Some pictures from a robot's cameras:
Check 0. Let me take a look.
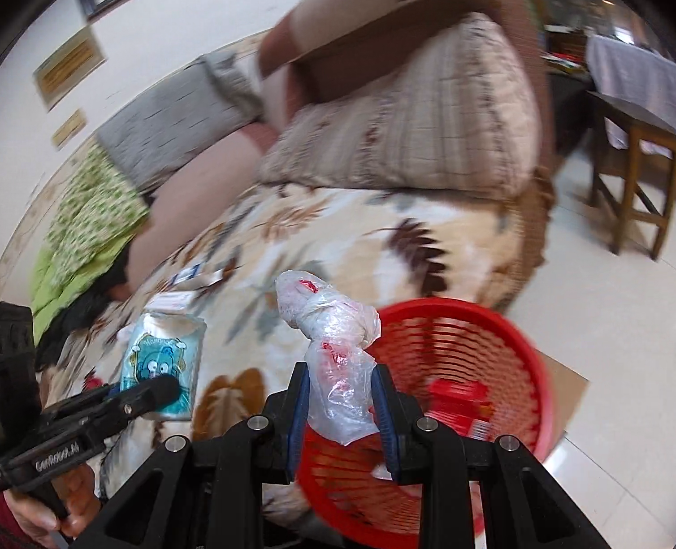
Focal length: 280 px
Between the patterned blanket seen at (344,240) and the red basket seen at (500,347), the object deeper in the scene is the patterned blanket.
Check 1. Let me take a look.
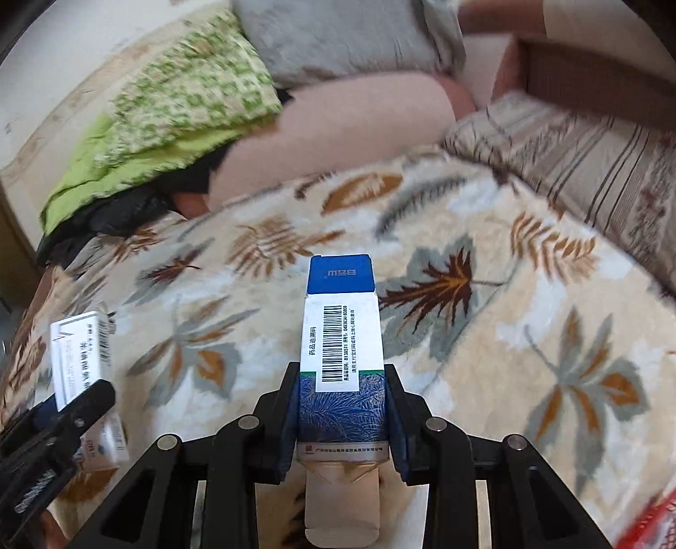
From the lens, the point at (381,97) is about 54.4 cm away.
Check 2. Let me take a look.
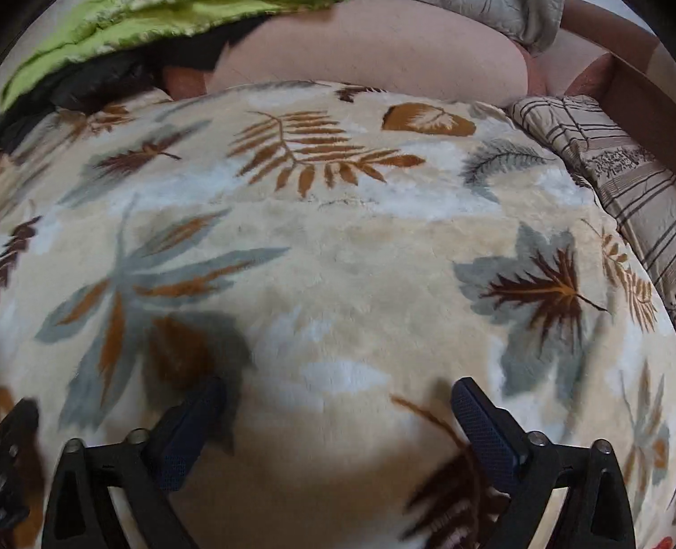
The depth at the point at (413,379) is 11.2 cm.
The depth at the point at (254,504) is 7.2 cm.
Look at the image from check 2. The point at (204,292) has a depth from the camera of 12.4 cm.
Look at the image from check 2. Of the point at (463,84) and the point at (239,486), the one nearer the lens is the point at (239,486).
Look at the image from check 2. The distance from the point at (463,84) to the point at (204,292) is 54.1 cm.
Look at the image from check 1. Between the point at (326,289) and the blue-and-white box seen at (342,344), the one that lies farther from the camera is the point at (326,289).
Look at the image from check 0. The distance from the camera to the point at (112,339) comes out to 52.5 cm.
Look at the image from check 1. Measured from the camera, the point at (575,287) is 21.0 cm away.
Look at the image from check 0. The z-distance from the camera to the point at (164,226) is 74.0 cm.
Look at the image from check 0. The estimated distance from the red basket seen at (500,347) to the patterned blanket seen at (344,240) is 24.9 cm.
